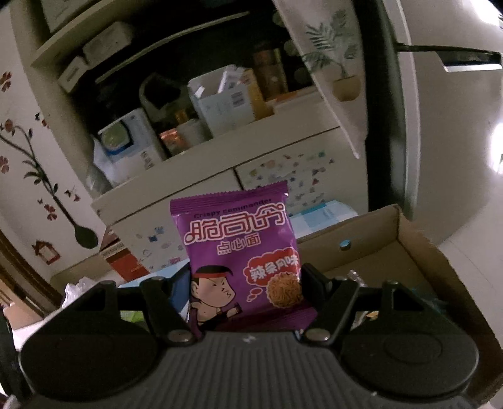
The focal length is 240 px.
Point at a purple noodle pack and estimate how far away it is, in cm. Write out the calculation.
Location: (242, 255)
Edges: (190, 272), (298, 253)
Apparent size = √((298 − 190)² + (272 − 253)²) = 110 px
Actual size ≈ 6.1 cm
Depth = focal length × actual size / apparent size = 240 × 6.1 / 110 = 13.3 cm
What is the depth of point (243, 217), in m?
0.137
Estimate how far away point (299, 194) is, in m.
0.443
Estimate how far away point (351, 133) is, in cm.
36.3
